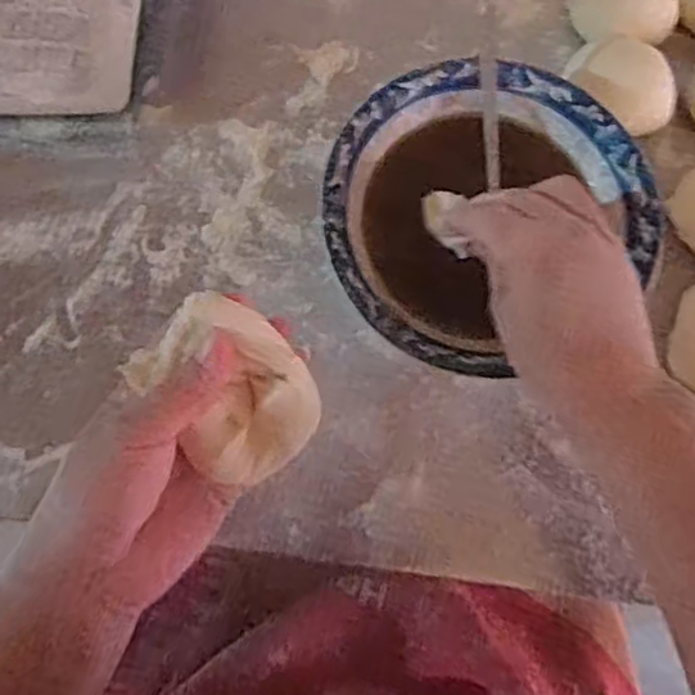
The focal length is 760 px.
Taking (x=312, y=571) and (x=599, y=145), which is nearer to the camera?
(x=599, y=145)

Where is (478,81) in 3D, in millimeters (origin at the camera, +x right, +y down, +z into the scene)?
(75, -153, 414)

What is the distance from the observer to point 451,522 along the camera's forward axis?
0.422m

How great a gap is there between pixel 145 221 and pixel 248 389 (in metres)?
0.153

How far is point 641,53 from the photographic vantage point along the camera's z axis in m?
0.432

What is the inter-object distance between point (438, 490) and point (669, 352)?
0.480 feet

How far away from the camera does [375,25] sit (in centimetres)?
47.3

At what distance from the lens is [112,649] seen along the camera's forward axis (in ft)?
1.076

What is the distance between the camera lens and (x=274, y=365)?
0.333 meters

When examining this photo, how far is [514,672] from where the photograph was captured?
57.3 cm

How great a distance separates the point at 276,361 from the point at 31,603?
0.421 ft

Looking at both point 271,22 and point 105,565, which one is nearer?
point 105,565

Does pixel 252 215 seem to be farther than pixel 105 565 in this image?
Yes

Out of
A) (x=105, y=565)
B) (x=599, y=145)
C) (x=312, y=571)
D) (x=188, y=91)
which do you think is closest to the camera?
(x=105, y=565)

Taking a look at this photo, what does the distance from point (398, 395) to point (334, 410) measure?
0.036 meters

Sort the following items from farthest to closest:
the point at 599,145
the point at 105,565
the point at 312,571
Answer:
the point at 312,571 > the point at 599,145 > the point at 105,565

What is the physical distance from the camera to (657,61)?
1.425ft

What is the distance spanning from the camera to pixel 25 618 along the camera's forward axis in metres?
0.314

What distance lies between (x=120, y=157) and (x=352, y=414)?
0.679 feet

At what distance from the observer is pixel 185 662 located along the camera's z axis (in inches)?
21.70

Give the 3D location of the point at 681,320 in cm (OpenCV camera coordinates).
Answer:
(18.2, -1.8, 42.4)

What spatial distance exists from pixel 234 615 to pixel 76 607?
11.34 inches

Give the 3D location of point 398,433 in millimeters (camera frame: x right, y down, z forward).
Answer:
(27, 41, 424)
